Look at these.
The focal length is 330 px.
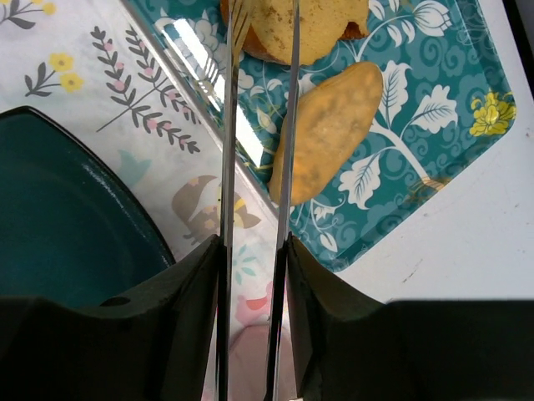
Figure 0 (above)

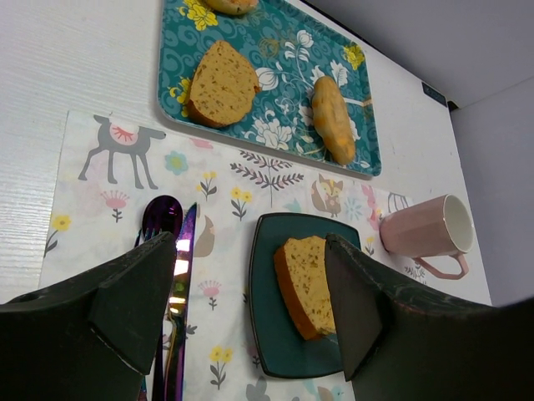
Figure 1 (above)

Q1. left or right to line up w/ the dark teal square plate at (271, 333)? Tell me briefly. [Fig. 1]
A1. Easy: right.

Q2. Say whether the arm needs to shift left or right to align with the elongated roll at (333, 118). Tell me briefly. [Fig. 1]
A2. For the elongated roll at (333, 118), it's right.

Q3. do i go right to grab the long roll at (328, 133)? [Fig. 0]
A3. Yes

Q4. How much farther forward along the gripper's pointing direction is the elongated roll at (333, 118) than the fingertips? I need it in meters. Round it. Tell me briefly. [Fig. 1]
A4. 0.30 m.

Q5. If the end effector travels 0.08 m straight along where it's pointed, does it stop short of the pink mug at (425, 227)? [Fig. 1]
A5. Yes

